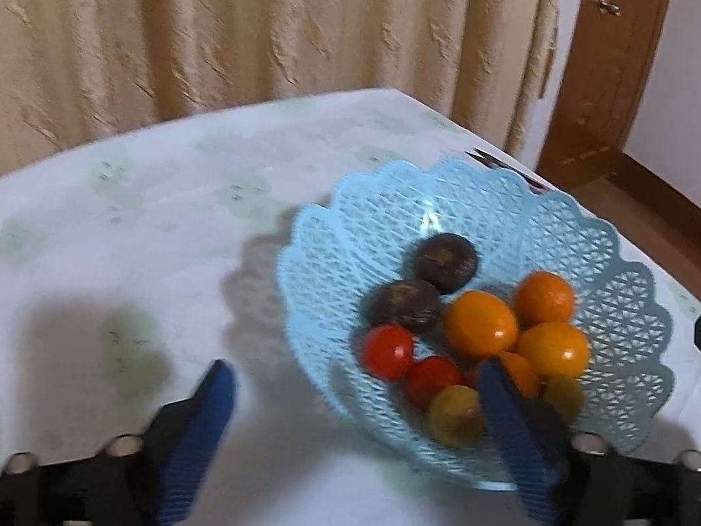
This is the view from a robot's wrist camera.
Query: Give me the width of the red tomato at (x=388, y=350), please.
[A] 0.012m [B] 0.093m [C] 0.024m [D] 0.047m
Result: [C]
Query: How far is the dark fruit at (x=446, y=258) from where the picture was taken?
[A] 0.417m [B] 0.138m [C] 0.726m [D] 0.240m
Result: [D]
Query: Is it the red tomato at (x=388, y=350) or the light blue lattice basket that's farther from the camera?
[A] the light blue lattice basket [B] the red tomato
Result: [A]
